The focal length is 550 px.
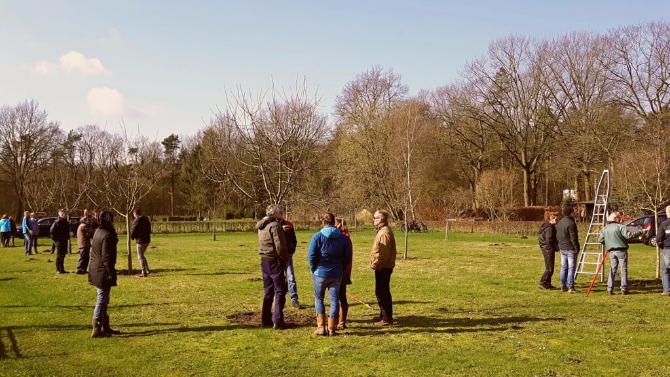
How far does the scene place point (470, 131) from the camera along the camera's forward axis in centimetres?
5453

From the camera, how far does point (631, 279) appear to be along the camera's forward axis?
46.9 ft

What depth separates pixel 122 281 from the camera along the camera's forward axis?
14.1 m

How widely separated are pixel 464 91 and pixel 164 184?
38.5m

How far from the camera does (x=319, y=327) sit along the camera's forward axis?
807 cm

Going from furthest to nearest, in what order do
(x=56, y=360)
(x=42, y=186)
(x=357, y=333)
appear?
(x=42, y=186), (x=357, y=333), (x=56, y=360)

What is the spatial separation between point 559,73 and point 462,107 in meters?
9.02

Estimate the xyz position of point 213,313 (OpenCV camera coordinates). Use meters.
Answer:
(-2.17, 2.24, 9.88)

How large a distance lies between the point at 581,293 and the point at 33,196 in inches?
1462

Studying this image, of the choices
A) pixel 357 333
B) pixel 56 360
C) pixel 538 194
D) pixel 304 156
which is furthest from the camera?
pixel 538 194

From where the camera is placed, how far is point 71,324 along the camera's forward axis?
8.98 meters

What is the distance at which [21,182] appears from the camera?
5134 centimetres

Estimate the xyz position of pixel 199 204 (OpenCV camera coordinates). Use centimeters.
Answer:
(-1661, 197, 6775)

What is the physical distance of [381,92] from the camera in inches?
2152

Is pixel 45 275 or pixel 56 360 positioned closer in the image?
pixel 56 360

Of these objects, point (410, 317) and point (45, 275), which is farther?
point (45, 275)

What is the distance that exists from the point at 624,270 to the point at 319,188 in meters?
32.4

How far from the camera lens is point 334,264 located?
7.95 meters

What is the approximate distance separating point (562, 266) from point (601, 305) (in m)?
1.77

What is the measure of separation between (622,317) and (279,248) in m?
5.95

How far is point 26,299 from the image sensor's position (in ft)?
37.4

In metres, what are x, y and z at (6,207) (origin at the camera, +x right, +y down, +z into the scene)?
(-33.07, 1.88, 55.62)

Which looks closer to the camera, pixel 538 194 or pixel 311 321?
pixel 311 321
